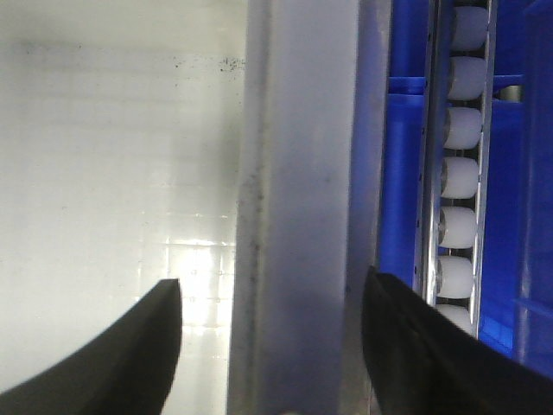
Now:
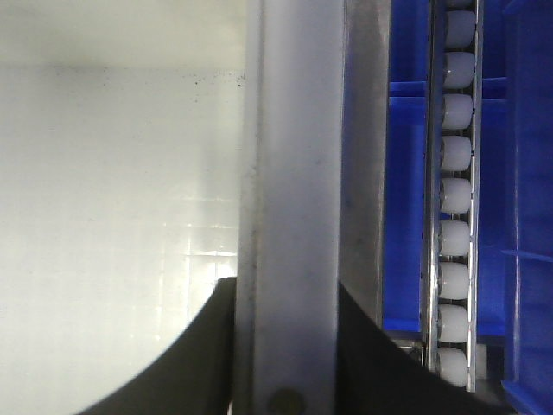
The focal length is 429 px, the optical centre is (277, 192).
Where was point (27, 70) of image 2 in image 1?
out of view
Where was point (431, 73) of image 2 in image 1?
[433, 80]
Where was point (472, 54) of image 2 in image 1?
[482, 59]
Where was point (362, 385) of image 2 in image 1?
on the gripper
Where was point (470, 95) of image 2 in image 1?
[478, 109]
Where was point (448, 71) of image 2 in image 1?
[455, 79]
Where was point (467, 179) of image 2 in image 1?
[472, 208]
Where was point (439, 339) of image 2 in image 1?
hidden
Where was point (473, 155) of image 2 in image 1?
[479, 180]
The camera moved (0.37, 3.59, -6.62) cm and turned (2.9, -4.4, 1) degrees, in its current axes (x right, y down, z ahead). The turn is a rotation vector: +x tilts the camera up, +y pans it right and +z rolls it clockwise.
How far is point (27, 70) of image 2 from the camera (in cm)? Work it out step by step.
Same point in image 1: out of view, so can't triangulate
Estimated depth ≈ 30.6 cm
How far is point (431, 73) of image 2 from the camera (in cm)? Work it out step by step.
Same point in image 1: (433, 80)
Lens distortion: small
Corrected for the turn = (433, 80) rotated by (-2.9, 4.4, -1) degrees = (467, 97)
Parallax in x = 467 - 431 = 36 px
Pixels from centre = 467 - 277 = 190 px
Depth = (focal length × move right - pixels from centre × move ahead) / parallax = (429 × 0.37 - 190 × (-6.62)) / 36 = (158.73 - (-1257.8)) / 36 = 1416.53 / 36 = 39.3 cm
